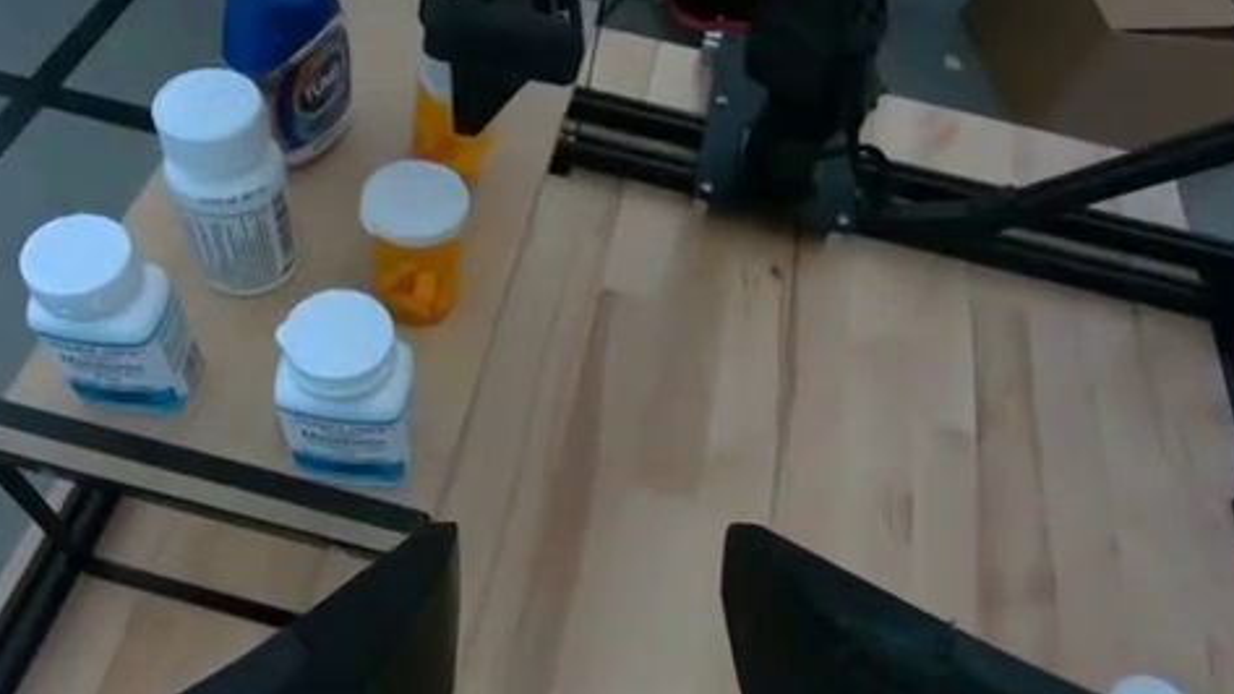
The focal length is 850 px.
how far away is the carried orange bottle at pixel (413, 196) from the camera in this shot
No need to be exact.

Approximately 36 centimetres.

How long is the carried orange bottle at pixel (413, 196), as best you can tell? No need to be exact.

Approximately 7 centimetres.

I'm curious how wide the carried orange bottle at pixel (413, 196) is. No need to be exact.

Approximately 4 centimetres.

